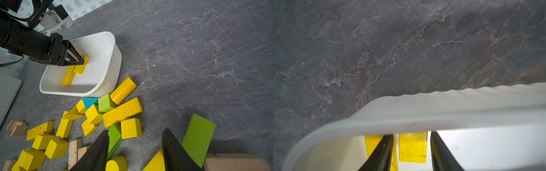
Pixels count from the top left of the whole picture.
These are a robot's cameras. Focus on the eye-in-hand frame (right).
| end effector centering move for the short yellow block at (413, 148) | Right 0.3 centimetres, down 2.2 centimetres |
